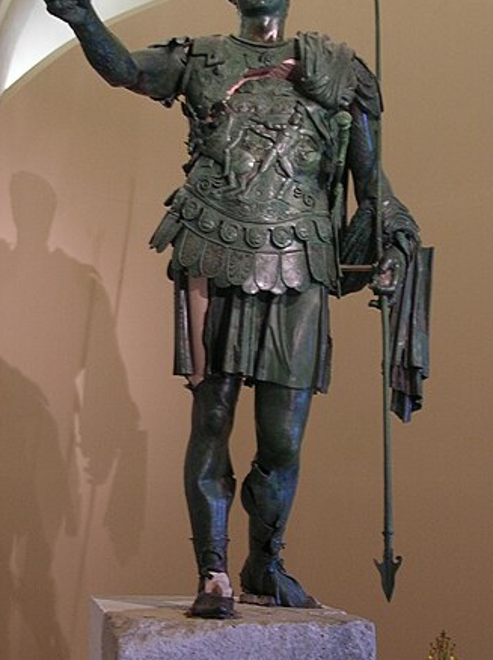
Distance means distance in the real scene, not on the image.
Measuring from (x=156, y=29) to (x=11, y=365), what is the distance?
5.78 feet

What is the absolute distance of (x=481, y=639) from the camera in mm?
5184

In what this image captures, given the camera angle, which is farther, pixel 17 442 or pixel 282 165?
pixel 17 442

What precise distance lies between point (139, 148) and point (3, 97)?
0.67 m

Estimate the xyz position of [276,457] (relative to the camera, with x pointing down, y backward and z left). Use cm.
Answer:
(34, -322, -8)

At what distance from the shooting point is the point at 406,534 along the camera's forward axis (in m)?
5.34

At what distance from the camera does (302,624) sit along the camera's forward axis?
282cm

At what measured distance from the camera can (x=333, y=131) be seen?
3336 mm

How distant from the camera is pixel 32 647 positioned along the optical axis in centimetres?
505

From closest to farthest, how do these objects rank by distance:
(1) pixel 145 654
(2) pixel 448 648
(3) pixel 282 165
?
(1) pixel 145 654, (3) pixel 282 165, (2) pixel 448 648

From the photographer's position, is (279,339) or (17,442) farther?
(17,442)

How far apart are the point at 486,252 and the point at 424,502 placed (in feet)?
3.79

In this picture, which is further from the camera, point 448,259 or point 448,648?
point 448,259

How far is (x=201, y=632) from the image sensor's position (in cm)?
276

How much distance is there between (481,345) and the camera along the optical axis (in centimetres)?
533

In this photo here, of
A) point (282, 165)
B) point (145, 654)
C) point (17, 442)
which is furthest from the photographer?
point (17, 442)

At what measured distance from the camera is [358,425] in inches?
214

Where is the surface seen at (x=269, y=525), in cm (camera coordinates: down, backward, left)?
(53, -322, -6)

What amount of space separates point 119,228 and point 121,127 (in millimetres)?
486

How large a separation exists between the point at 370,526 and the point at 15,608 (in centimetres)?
160

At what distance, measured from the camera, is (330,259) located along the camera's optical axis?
326 cm

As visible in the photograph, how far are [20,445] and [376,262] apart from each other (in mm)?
2256

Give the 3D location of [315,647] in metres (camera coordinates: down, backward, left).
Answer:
(0.75, -2.81, -0.16)
